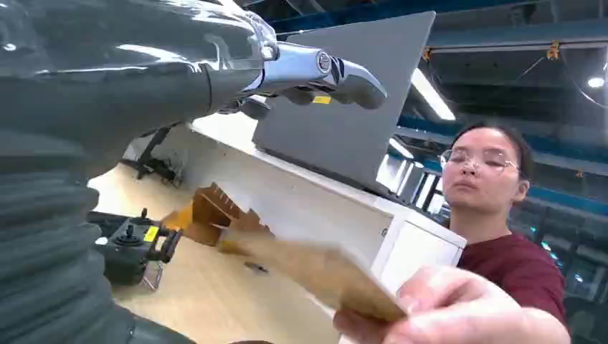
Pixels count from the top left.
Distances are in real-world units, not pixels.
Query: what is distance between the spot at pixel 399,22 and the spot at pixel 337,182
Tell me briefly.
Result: Approximately 10.1 inches.
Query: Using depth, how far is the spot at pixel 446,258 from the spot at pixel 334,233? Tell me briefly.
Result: Just about 10.3 inches.
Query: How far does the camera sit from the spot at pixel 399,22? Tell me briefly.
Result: Close to 18.2 inches.
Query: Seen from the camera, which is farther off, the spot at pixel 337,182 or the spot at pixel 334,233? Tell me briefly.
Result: The spot at pixel 334,233, I'd say.
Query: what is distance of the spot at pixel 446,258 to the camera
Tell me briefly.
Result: Maybe 19.0 inches.
